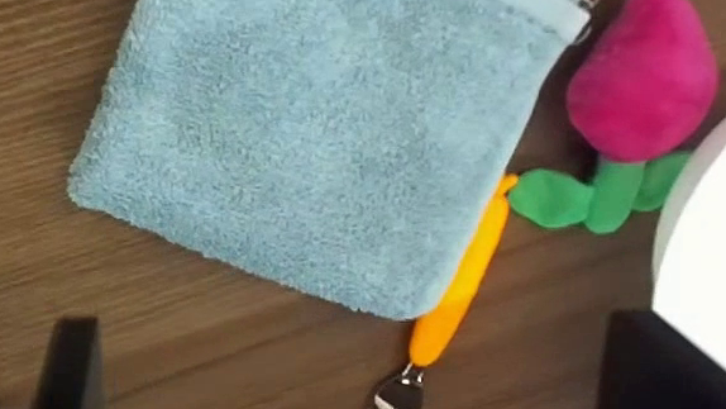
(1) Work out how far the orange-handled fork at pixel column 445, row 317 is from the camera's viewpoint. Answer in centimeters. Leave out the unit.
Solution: 44.4
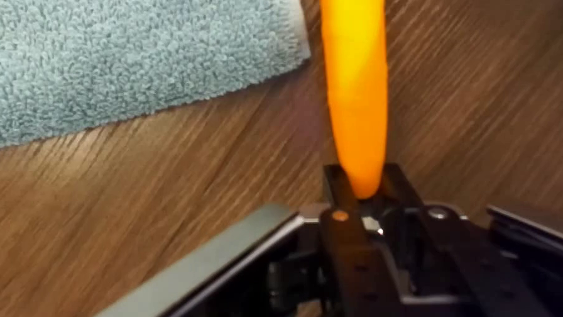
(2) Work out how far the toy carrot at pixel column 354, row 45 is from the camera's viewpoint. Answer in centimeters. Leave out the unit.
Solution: 15.4
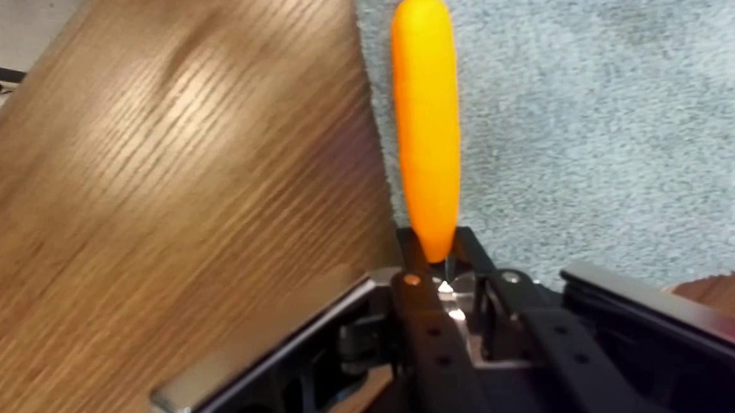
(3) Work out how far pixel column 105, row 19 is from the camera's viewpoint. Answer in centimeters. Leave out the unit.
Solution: 18.3
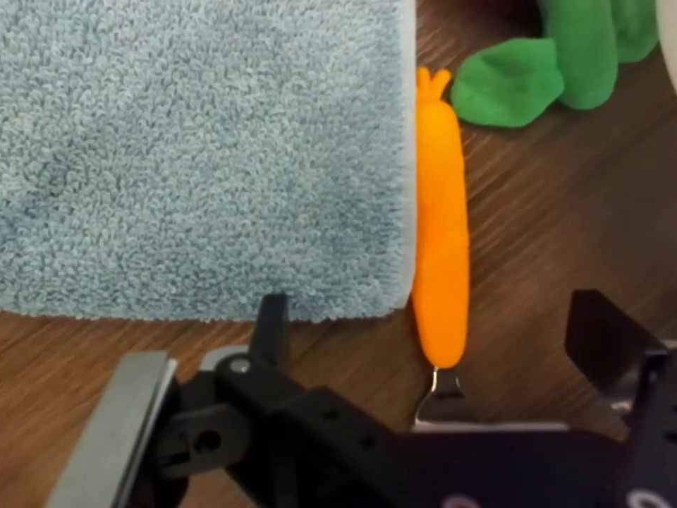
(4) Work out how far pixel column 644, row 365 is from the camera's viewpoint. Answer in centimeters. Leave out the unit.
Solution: 12.5
